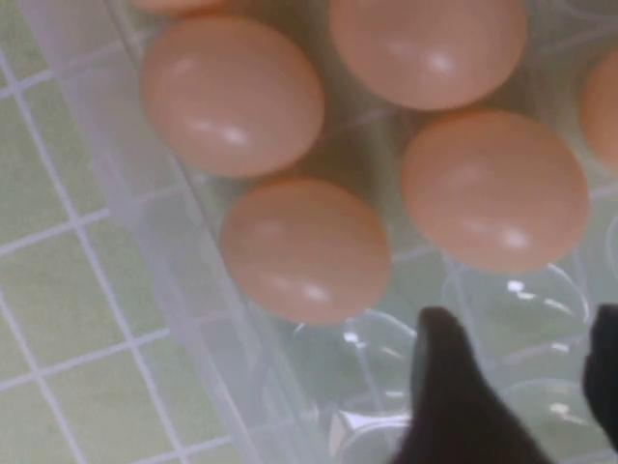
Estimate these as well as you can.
### Given 300 mm, is the surface at (259, 246) nearer the camera than that? Return a boolean.
true

### How far from the camera would you say the surface at (37, 182) is? Give it in mm. Just the number.
209

### Measure how far the surface at (102, 76) and the surface at (37, 182) are from each other. Give it in mm. Just the number.
45

### Of the surface at (327, 219) and the surface at (227, 444), which lies nearer to the camera?
surface at (327, 219)

### Is the surface at (427, 302) out past 100 mm from the camera? Return a boolean.
true

### Quick one: depth of the surface at (102, 76)? Give it in mm. Just the number.
197

### What is the depth value of the surface at (201, 300)? Give it in mm. Just the number.
215

### Give an estimate of the distance between the surface at (327, 219) and the surface at (201, 300). Give it in mm. Just the number.
72

